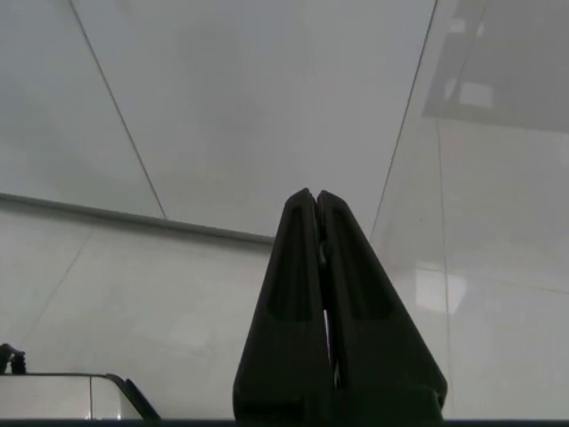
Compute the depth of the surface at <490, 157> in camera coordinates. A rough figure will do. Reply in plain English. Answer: Looks like 949 mm.
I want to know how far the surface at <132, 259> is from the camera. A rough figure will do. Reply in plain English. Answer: 821 mm, roughly.
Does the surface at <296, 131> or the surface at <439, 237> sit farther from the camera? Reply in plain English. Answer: the surface at <439, 237>
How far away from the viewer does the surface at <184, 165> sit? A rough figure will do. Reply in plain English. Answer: 601 mm.
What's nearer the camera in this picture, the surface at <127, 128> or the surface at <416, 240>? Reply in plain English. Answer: The surface at <127, 128> is closer.
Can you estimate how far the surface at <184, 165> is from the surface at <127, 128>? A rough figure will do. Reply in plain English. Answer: About 97 mm.
